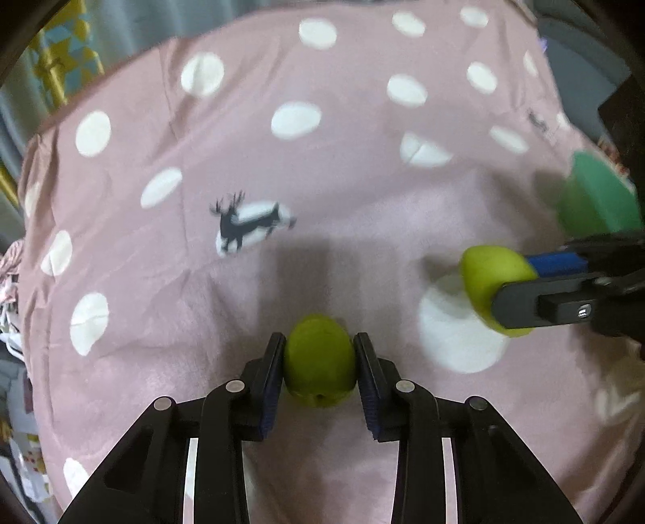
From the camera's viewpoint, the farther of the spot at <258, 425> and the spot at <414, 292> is the spot at <414, 292>.
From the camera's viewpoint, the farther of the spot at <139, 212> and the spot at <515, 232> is the spot at <139, 212>.
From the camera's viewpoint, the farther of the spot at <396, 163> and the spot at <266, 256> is the spot at <396, 163>.
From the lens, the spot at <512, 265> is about 8.3 cm away.
